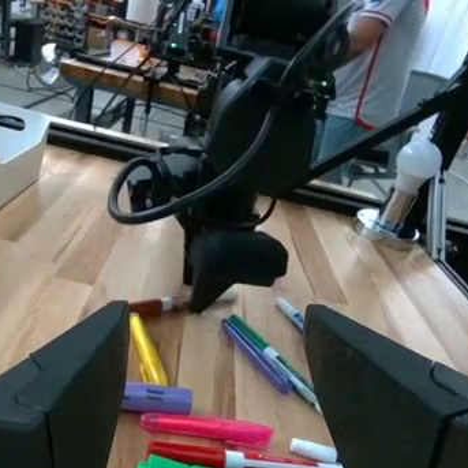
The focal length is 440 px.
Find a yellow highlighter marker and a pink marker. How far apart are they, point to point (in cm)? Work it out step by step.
Yellow highlighter marker: at (153, 375), depth ≈ 31.5 cm
Pink marker: at (242, 434), depth ≈ 28.5 cm
Offset in the image plane ≈ 6.7 cm
Depth offset = 31.5 − 28.5 = 3.0 cm
Distance = √(offset in the image plane² + depth offset²) = √(6.7² + 3.0²) = 7.3 cm
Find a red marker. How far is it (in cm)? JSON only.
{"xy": [232, 461], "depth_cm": 26.3}
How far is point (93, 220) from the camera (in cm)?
52.9
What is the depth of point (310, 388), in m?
0.339
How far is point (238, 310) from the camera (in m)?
0.425
